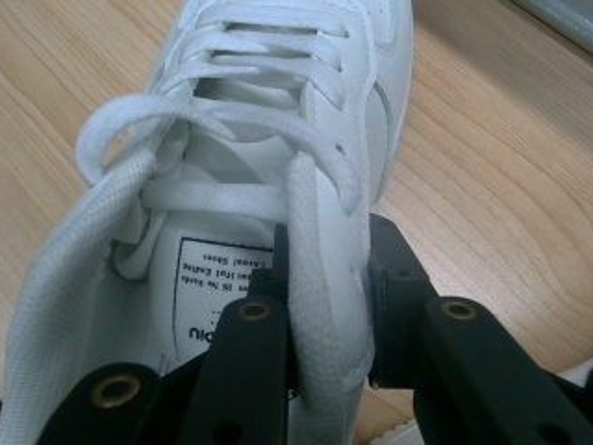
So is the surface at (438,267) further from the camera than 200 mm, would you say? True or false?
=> False
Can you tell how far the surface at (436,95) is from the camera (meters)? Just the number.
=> 0.195
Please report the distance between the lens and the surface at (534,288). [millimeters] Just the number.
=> 170
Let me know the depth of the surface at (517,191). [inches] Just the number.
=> 7.1
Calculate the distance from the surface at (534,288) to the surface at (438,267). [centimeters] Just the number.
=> 4.1
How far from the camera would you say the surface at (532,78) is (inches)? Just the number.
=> 7.7
